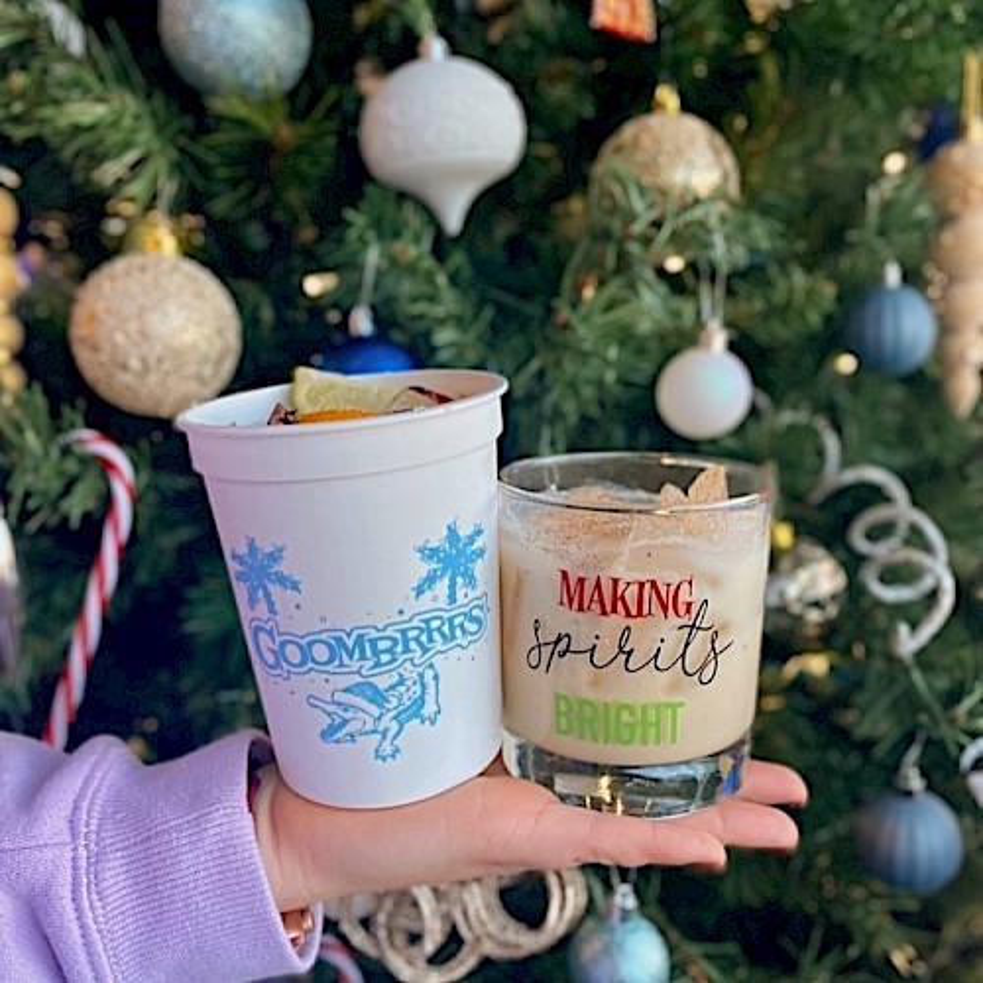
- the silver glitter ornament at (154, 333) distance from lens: 26 inches
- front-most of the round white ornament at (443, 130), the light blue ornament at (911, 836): the round white ornament
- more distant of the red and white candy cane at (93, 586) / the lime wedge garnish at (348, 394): the red and white candy cane
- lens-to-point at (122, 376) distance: 26 inches
